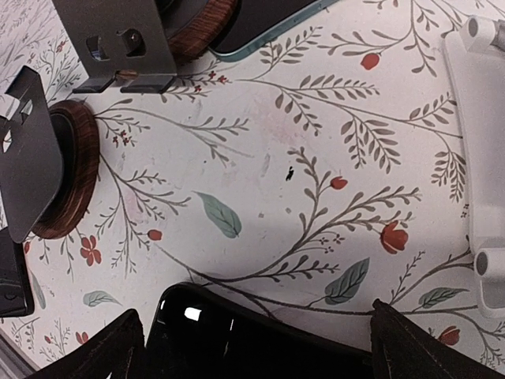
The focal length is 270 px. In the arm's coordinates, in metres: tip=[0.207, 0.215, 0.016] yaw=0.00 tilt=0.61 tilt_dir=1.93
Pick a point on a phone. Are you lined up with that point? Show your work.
Phone: pixel (258, 21)
Where the gripper would land if lowered vertically: (260, 320)
Error right in the image ≈ 0.003 m
Error up in the image ≈ 0.135 m
Image right, in the arm's axes = (cos(yaw), sin(yaw)) = (cos(0.00), sin(0.00)) = (1.000, 0.000)
Image up, in the arm's axes = (-sin(yaw), cos(yaw)) = (0.000, 1.000)
Move = error right * image right + error up * image up = 0.003 * (1.000, 0.000) + 0.135 * (0.000, 1.000) = (0.003, 0.135) m
Target = tip + move = (0.207, 0.215) + (0.003, 0.135) = (0.210, 0.350) m
Length of the move = sqrt(0.003^2 + 0.135^2) = 0.135 m
Lined up (within 0.02 m)? 0.135 >= 0.02, so no
